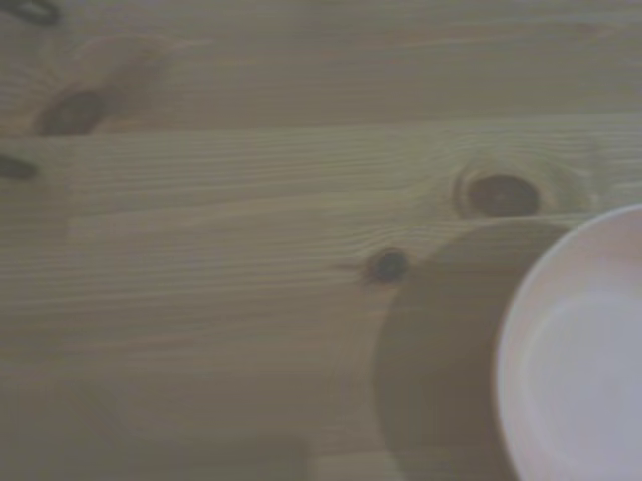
The camera sees the surface at x=278, y=83 at a depth of 28.2 cm.
The surface at x=445, y=280 appears at a camera distance of 26.4 cm.
From the lens, the surface at x=199, y=104 is about 27.8 cm away.
The scene depth at the surface at x=303, y=355 is 25.4 cm.
From where the picture was taken, the surface at x=241, y=85 is about 28.1 cm away.
